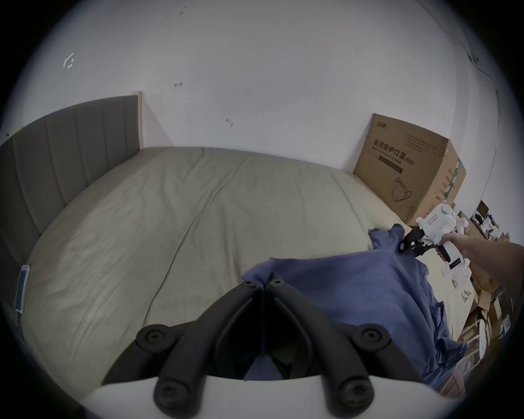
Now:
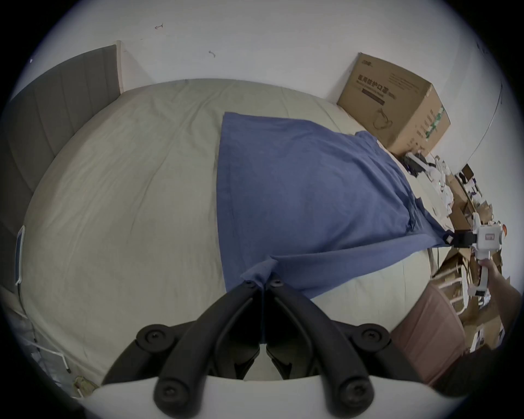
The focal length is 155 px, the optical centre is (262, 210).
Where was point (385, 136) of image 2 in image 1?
[404, 209]
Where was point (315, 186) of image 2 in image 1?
hidden
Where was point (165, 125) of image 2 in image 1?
[169, 225]
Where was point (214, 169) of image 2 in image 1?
hidden
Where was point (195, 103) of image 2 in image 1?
[205, 191]
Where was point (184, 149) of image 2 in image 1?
[186, 274]
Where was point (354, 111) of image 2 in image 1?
[371, 182]
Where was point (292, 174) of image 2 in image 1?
hidden
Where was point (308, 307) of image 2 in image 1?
on the gripper
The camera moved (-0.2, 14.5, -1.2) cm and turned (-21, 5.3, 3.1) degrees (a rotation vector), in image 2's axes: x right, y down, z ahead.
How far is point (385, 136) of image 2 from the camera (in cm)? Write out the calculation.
In image 1: (404, 209)
Lens distortion: too large to triangulate
Estimated depth ~ 61.8 cm
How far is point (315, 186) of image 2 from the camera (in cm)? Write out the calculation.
In image 1: hidden, so can't triangulate
Estimated depth ~ 27.0 cm
